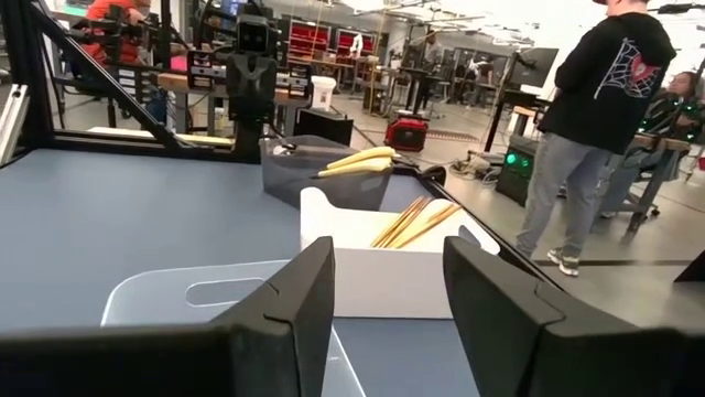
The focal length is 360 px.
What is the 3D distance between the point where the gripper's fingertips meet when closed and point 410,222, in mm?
336

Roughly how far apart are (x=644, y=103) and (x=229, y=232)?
2115mm

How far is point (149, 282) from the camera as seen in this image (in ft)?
0.771

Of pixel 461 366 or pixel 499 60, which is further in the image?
pixel 499 60

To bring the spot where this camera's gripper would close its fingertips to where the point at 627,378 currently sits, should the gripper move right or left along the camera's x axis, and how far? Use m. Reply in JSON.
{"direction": "right", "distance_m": 0.022}

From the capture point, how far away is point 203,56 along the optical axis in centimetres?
58.2

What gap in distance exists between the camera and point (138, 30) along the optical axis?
203.8cm

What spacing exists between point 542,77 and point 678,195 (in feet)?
8.123

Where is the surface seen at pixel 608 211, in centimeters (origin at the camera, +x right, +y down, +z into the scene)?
(227.7, 12.0, 315.9)

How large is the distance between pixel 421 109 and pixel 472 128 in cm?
78.1

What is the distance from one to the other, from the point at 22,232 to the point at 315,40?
4811 millimetres

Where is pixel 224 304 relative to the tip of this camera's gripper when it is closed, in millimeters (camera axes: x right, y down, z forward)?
(-105, 61, 158)

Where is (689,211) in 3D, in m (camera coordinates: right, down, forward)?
(3.822, 0.154, 4.038)

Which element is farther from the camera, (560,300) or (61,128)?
(61,128)

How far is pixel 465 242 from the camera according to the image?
10.0 centimetres

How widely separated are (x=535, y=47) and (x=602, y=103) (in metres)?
2.719

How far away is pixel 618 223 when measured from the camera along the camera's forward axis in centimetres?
340.5

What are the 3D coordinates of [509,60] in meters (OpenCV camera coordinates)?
(1.888, -1.643, 4.277)

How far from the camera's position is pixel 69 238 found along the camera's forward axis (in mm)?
394

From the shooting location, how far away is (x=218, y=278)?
0.256 meters

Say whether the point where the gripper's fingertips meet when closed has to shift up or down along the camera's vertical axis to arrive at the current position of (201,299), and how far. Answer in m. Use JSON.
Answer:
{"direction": "down", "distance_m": 0.056}

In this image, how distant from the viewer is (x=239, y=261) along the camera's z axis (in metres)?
0.402

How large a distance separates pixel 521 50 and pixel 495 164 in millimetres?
1397

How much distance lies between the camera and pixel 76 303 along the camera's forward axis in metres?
0.307

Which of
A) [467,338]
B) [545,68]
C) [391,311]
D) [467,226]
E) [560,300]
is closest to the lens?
[560,300]

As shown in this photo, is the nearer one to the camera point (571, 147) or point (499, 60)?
point (571, 147)

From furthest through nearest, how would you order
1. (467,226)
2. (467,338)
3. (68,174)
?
(68,174)
(467,226)
(467,338)
